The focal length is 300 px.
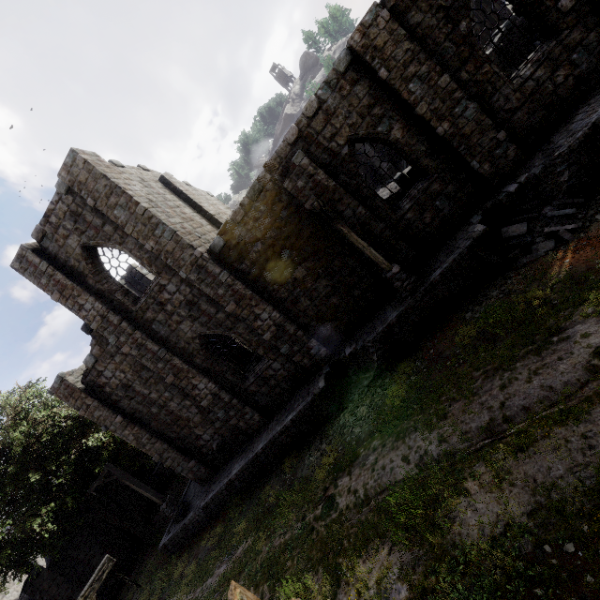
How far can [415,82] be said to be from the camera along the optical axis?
971 cm

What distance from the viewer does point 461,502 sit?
5.90m

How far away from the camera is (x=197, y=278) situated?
1229cm

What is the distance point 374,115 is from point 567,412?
32.8 feet

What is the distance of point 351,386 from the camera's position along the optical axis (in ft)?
40.4

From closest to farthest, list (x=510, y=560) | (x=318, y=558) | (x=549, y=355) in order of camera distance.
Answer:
1. (x=510, y=560)
2. (x=549, y=355)
3. (x=318, y=558)

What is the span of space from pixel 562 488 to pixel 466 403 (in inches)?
103

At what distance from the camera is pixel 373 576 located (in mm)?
6344

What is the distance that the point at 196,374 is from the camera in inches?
539

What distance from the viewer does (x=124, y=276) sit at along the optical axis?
23.3m

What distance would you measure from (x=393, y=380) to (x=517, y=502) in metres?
4.99

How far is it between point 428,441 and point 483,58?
11.8m

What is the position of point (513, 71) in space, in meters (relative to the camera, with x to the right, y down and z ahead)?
(9.48, -10.14, 13.33)

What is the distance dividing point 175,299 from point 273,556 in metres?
9.84

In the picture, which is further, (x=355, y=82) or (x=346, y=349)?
(x=346, y=349)

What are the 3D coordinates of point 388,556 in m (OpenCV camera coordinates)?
(1.88, 5.44, 6.37)

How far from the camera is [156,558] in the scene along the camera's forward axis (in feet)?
54.8

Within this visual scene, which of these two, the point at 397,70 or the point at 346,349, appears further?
the point at 346,349

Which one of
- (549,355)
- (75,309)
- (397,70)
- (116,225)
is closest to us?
(549,355)

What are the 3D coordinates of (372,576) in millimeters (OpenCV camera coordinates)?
(1540, 5853, 6359)

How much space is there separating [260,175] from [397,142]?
5.05 metres

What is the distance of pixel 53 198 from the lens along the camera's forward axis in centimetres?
1198

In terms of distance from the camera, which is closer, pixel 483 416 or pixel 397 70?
pixel 483 416
